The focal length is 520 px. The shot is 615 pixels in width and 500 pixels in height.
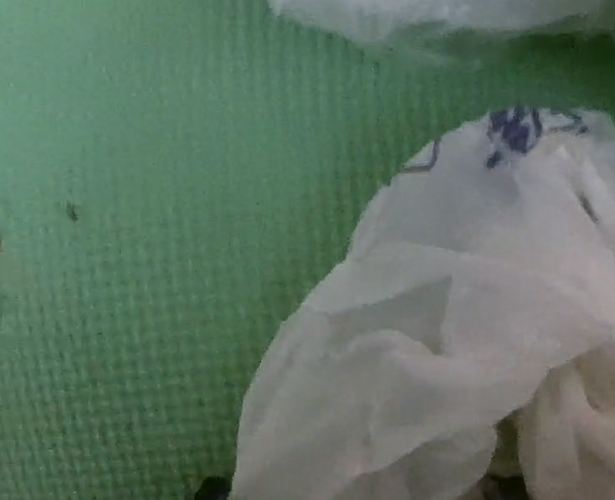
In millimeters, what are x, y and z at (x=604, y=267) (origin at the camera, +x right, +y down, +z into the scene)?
(54, 1, 84)

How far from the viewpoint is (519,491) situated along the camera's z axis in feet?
0.297

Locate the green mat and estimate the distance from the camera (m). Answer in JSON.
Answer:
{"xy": [48, 162], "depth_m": 0.106}

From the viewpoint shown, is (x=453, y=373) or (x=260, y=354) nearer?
(x=453, y=373)

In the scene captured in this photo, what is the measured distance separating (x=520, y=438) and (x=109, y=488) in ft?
0.313

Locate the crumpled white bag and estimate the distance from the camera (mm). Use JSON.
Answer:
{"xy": [466, 389], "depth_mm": 85}

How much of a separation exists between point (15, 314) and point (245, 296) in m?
0.055

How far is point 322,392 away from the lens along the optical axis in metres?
0.096

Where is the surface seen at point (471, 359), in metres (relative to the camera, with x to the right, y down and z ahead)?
(0.029, 0.019, 0.086)

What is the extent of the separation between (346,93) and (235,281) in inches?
1.87

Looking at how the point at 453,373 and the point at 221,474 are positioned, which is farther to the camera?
the point at 221,474

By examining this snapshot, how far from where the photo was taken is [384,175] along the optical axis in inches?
4.39

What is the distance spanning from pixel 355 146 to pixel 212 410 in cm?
6.6

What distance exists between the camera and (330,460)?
0.307ft

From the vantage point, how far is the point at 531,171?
0.292ft

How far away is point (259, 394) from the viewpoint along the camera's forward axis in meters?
0.102

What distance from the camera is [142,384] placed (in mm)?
108

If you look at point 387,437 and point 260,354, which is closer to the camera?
point 387,437

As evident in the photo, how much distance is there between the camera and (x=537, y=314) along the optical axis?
0.084 meters
